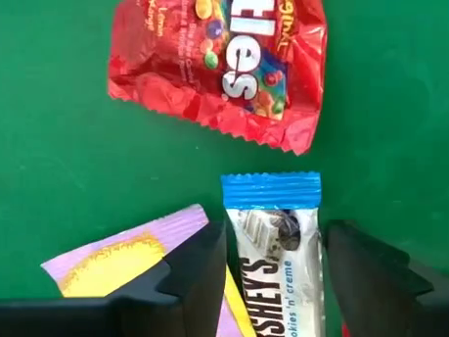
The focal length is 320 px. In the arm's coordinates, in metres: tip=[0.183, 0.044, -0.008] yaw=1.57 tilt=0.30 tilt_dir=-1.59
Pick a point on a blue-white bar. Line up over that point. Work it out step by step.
Blue-white bar: at (273, 256)
Spot straight below the gripper: (279, 230)
Offset right in the image ≈ 0.000 m
Offset up in the image ≈ -0.004 m
Image right, in the arm's axes = (cos(yaw), sin(yaw)) = (cos(1.57), sin(1.57)) = (0.001, 1.000)
Image up, in the arm's axes = (-sin(yaw), cos(yaw)) = (-1.000, 0.001)
Move = offset right × image right + offset up × image up = 0.000 × (0.001, 1.000) + (-0.004) × (-1.000, 0.001) = (0.004, 0.000) m
Goal = tip + move = (0.183, 0.044) + (0.004, 0.000) = (0.187, 0.044) m
Distance to move = √(0.004² + 0.000²) = 0.004 m
Lined up before moving (within 0.02 m)? 0.004 < 0.02, so yes
